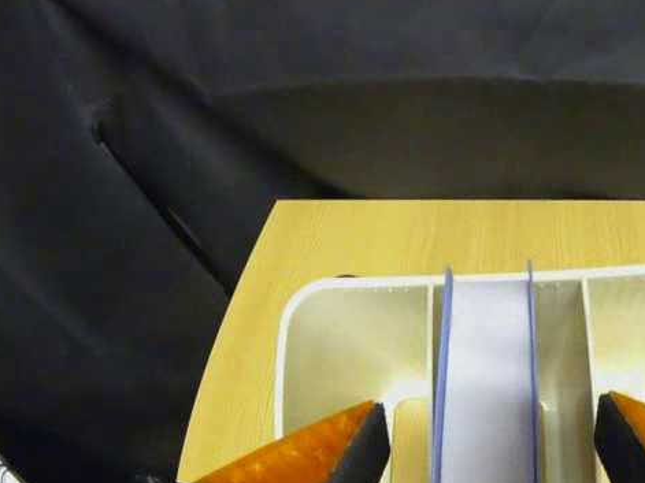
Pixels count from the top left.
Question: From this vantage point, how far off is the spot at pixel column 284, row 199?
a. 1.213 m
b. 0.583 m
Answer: b

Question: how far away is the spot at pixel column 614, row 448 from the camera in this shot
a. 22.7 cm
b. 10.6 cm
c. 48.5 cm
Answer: b

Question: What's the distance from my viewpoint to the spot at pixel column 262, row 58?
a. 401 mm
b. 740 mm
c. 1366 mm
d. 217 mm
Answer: a

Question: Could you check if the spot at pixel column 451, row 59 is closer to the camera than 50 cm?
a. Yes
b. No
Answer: a

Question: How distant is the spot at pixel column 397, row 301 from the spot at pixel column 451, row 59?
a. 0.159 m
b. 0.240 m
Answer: b

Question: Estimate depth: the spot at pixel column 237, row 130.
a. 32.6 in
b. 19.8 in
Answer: b

